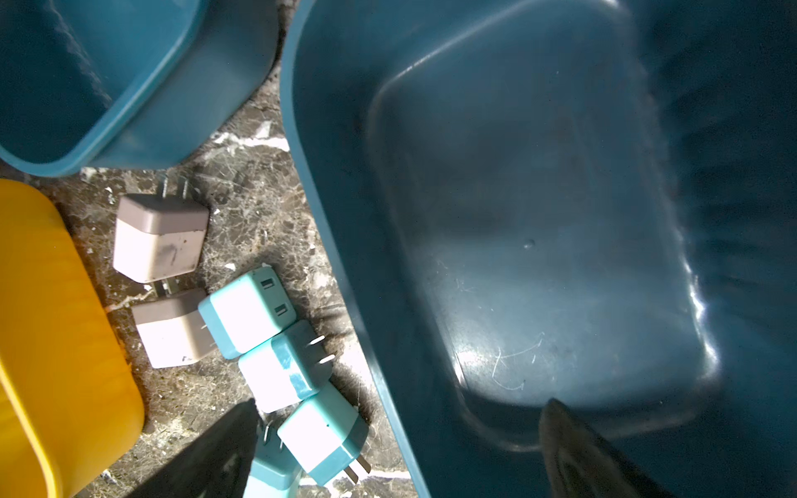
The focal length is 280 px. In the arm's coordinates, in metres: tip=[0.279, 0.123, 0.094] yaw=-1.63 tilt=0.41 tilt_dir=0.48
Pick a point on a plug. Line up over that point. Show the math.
Plug: at (322, 433)
Spot straight below the gripper: (420, 340)
Error right in the image ~ -0.059 m
Error up in the image ~ -0.062 m
Image right, in the arm's axes = (cos(yaw), sin(yaw)) = (cos(-1.63), sin(-1.63)) = (-0.059, -0.998)
Image up, in the arm's axes = (-sin(yaw), cos(yaw)) = (0.998, -0.059)
Move = error right * image right + error up * image up = -0.059 * (-0.059, -0.998) + (-0.062) * (0.998, -0.059) = (-0.058, 0.063) m
Target = tip + move = (0.279, 0.123) + (-0.058, 0.063) = (0.221, 0.186) m
Distance to move = sqrt((-0.058)**2 + 0.063**2) = 0.086 m
Lined up before moving (within 0.02 m)? 0.086 >= 0.02, so no
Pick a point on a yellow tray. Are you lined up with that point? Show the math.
Yellow tray: at (70, 398)
Spot straight below the gripper: (420, 340)
Error right in the image ~ -0.223 m
Error up in the image ~ -0.048 m
Image right, in the arm's axes = (cos(yaw), sin(yaw)) = (cos(-1.63), sin(-1.63)) = (-0.059, -0.998)
Image up, in the arm's axes = (-sin(yaw), cos(yaw)) = (0.998, -0.059)
Move = error right * image right + error up * image up = -0.223 * (-0.059, -0.998) + (-0.048) * (0.998, -0.059) = (-0.035, 0.225) m
Target = tip + move = (0.279, 0.123) + (-0.035, 0.225) = (0.244, 0.348) m
Distance to move = sqrt((-0.035)**2 + 0.225**2) = 0.228 m
Lined up (within 0.02 m)? 0.228 >= 0.02, so no
